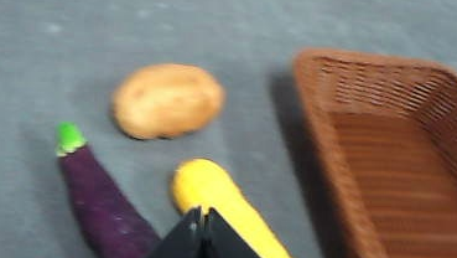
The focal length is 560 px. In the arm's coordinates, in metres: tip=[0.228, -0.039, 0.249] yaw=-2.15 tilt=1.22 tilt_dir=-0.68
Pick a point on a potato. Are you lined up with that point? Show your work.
Potato: at (166, 101)
Spot straight below the gripper: below the image
Offset right in the image ≈ 0.020 m
Offset up in the image ≈ 0.262 m
Image right, in the arm's axes = (cos(yaw), sin(yaw)) = (cos(-2.15), sin(-2.15)) = (-0.547, -0.837)
Image up, in the arm's axes = (-sin(yaw), cos(yaw)) = (0.837, -0.547)
Move = offset right × image right + offset up × image up = 0.020 × (-0.547, -0.837) + 0.262 × (0.837, -0.547) = (0.208, -0.160) m
Target = tip + move = (0.228, -0.039) + (0.208, -0.160) = (0.436, -0.199) m
Distance to move = √(0.208² + (-0.160)²) = 0.262 m
Lined up (within 0.02 m)? 0.262 ≥ 0.02, so no
